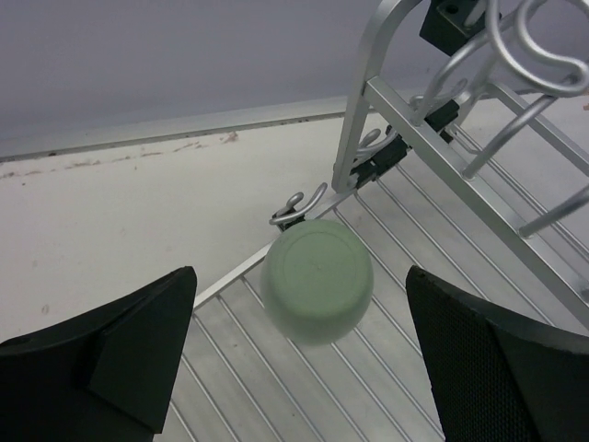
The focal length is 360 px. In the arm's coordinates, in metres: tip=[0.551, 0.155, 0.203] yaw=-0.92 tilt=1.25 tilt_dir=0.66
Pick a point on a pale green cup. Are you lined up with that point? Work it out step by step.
Pale green cup: at (317, 280)
Where the gripper would land if it went straight down: (300, 286)
Error right in the image ≈ 0.010 m
Error up in the image ≈ 0.003 m
Image right, in the arm's axes = (cos(yaw), sin(yaw)) = (cos(-0.92), sin(-0.92)) = (0.606, -0.796)
Image up, in the arm's axes = (-sin(yaw), cos(yaw)) = (0.796, 0.606)
Move = error right * image right + error up * image up = 0.010 * (0.606, -0.796) + 0.003 * (0.796, 0.606) = (0.008, -0.006) m
Goal = tip + move = (0.551, 0.155) + (0.008, -0.006) = (0.559, 0.149) m
Length of the move = sqrt(0.008^2 + (-0.006)^2) = 0.010 m
Lined up (within 0.02 m)? 0.010 < 0.02, so yes
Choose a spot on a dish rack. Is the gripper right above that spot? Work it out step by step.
Dish rack: at (250, 386)
Where the gripper would land if it went straight down: (300, 286)
Error right in the image ≈ -0.046 m
Error up in the image ≈ -0.053 m
Image right, in the arm's axes = (cos(yaw), sin(yaw)) = (cos(-0.92), sin(-0.92)) = (0.606, -0.796)
Image up, in the arm's axes = (-sin(yaw), cos(yaw)) = (0.796, 0.606)
Move = error right * image right + error up * image up = -0.046 * (0.606, -0.796) + (-0.053) * (0.796, 0.606) = (-0.070, 0.004) m
Goal = tip + move = (0.551, 0.155) + (-0.070, 0.004) = (0.481, 0.159) m
Length of the move = sqrt((-0.070)^2 + 0.004^2) = 0.070 m
Lined up (within 0.02 m)? 0.070 >= 0.02, so no
